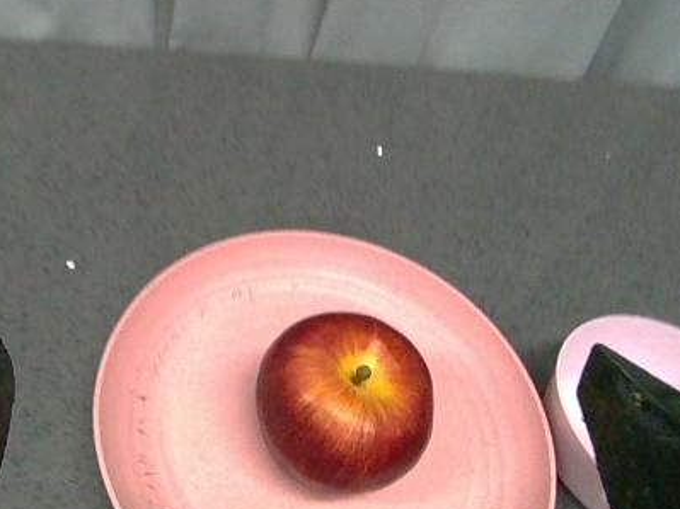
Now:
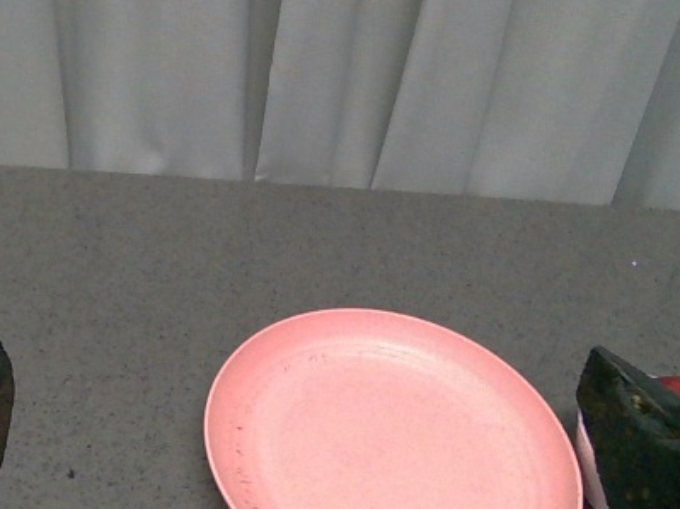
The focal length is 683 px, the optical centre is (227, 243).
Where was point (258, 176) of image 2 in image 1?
[173, 41]
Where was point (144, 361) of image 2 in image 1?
[22, 305]
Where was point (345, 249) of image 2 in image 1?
[278, 140]
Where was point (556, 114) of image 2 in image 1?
out of view
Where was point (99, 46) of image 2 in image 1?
out of view
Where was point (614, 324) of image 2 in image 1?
[585, 233]
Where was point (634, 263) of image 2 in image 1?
[607, 153]
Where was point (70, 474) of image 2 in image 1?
out of view
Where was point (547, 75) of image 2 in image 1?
out of view
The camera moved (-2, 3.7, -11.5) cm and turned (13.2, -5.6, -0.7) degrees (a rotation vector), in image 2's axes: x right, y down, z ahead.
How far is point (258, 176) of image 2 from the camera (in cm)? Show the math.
Same point in image 1: (173, 41)
Lens distortion: small
Corrected for the turn = (173, 41) rotated by (-13.2, 5.6, 0.7) degrees = (242, 204)
Parallax in y = 204 - 176 = 28 px
Pixels from centre = 204 - 243 = -39 px
Depth = (focal length · move down - pixels from centre · move ahead) / parallax = (683 · 3.7 - (-39) · (-11.5)) / 28 = (2527.1 - 448.5) / 28 = 2078.6 / 28 = 74.2 cm
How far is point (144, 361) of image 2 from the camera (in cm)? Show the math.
Same point in image 1: (22, 305)
Lens distortion: small
Corrected for the turn = (22, 305) rotated by (-13.2, 5.6, 0.7) degrees = (83, 464)
Parallax in y = 464 - 361 = 103 px
Pixels from centre = 464 - 243 = 221 px
Depth = (focal length · move down - pixels from centre · move ahead) / parallax = (683 · 3.7 - 221 · (-11.5)) / 103 = (2527.1 - (-2541.5)) / 103 = 5068.6 / 103 = 49.2 cm
